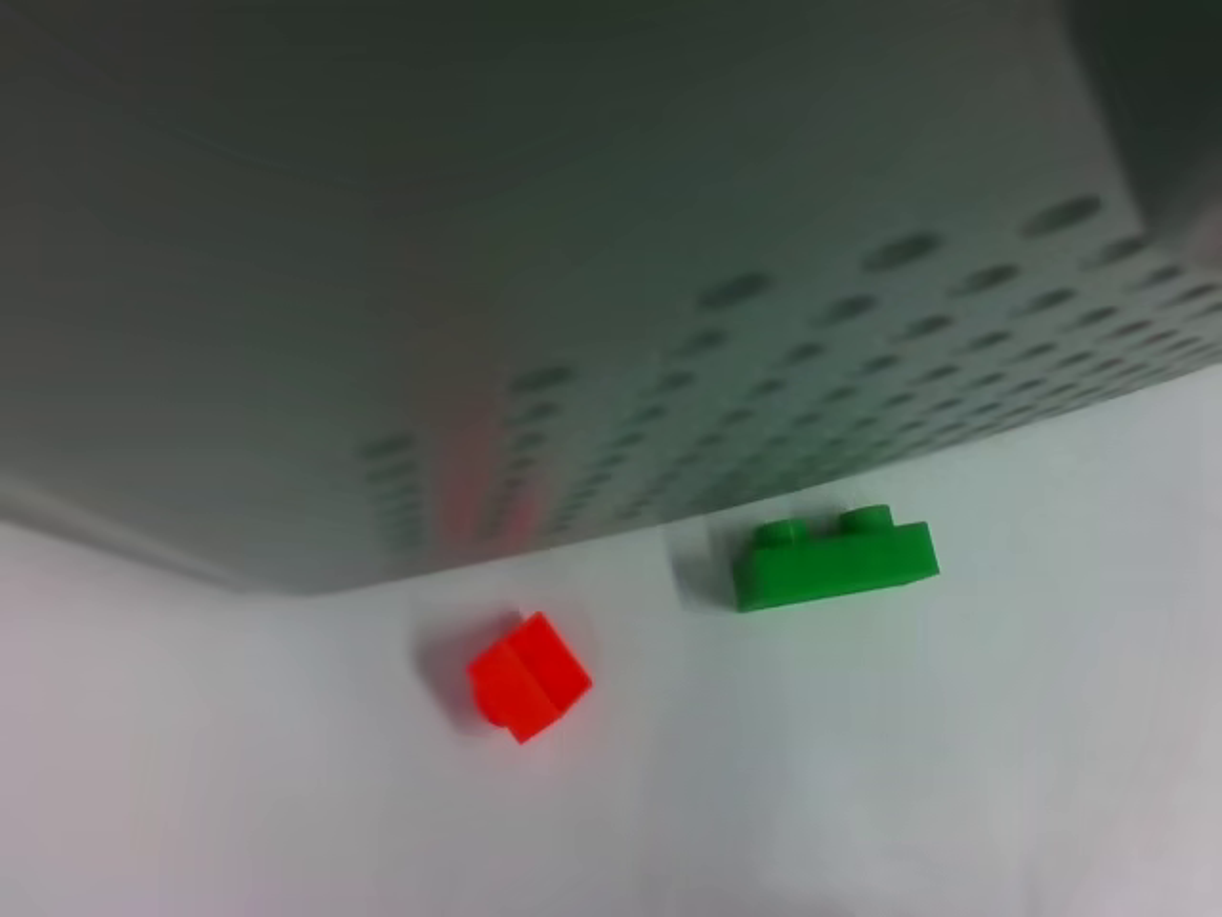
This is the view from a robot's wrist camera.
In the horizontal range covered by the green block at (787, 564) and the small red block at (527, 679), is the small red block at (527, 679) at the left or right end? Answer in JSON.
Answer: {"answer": "left"}
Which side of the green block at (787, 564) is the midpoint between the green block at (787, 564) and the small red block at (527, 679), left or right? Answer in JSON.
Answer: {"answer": "left"}
